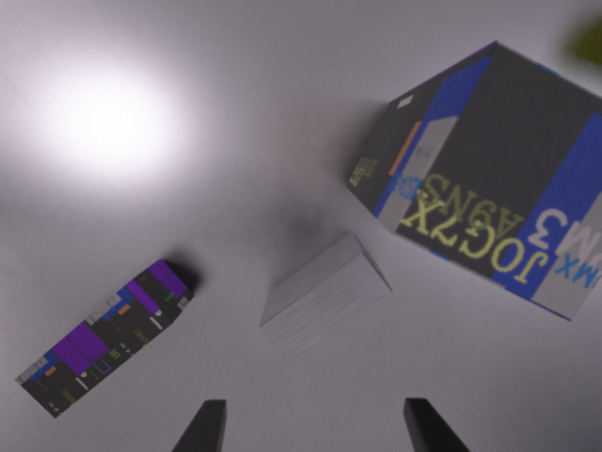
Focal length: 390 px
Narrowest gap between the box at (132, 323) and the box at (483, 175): 12 centimeters
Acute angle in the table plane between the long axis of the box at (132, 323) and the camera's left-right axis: 40°
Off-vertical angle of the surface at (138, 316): 90°
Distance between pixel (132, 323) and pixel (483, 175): 19 centimeters
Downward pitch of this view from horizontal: 79°
